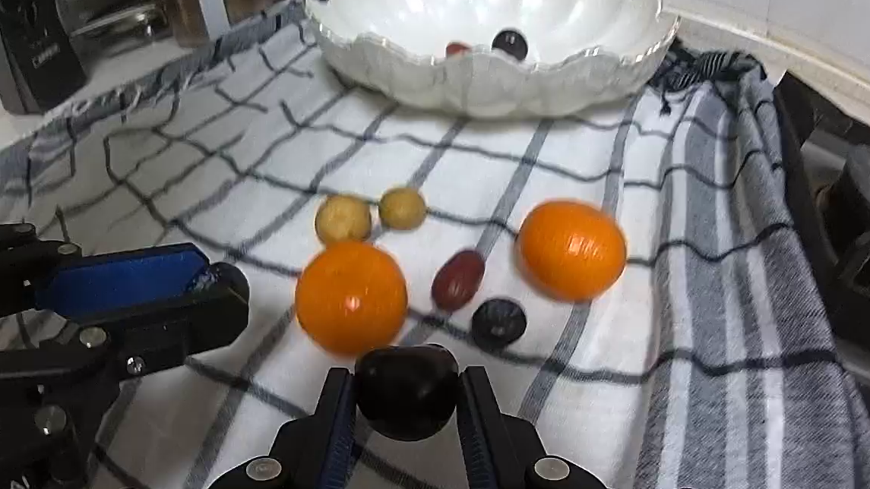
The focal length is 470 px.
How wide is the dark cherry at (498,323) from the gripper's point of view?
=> 0.021 metres.
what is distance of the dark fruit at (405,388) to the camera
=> 0.115 metres.
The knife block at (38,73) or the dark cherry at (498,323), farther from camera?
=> The knife block.
